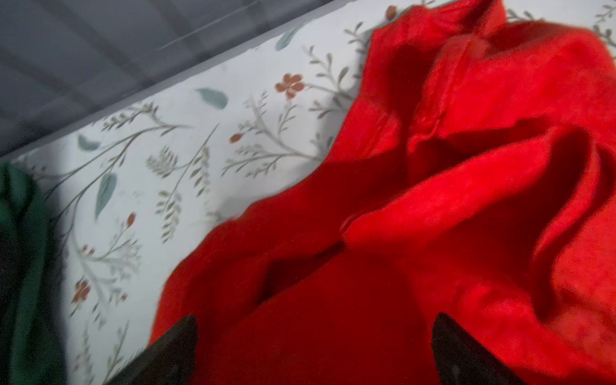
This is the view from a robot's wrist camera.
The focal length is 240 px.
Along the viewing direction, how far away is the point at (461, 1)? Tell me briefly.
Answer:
The depth of the point at (461, 1) is 0.136m.
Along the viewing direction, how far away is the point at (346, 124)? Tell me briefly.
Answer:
The depth of the point at (346, 124) is 0.133m.
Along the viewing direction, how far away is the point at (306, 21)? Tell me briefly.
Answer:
The depth of the point at (306, 21) is 0.171m.
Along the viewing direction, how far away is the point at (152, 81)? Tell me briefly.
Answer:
The depth of the point at (152, 81) is 0.214m.
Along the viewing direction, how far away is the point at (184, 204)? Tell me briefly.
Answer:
The depth of the point at (184, 204) is 0.158m.
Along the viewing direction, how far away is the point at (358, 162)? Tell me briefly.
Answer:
The depth of the point at (358, 162) is 0.129m.
